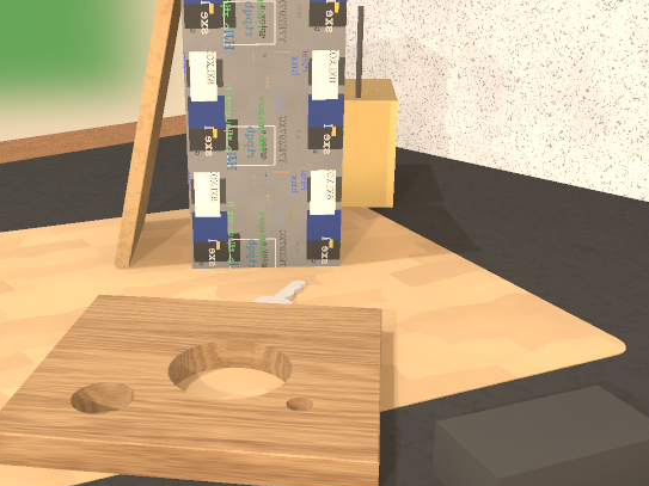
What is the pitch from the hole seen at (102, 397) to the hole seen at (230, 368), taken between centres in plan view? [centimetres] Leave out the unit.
5.5

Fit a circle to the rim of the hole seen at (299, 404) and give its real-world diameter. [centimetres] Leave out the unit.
1.1

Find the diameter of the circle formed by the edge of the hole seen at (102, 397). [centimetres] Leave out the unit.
2.5

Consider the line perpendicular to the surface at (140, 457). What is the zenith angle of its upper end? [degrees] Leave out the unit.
90

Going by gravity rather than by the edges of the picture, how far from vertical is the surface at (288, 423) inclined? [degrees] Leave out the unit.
90

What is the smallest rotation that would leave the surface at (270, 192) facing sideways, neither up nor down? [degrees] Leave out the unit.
0

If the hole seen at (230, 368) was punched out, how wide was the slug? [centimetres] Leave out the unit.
5.3

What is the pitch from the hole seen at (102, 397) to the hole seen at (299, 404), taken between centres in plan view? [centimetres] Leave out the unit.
7.8

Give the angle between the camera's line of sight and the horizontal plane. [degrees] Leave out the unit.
19

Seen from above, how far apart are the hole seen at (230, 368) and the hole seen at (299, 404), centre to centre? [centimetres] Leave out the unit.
4.1

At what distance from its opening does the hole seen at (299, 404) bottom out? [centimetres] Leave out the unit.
0.5

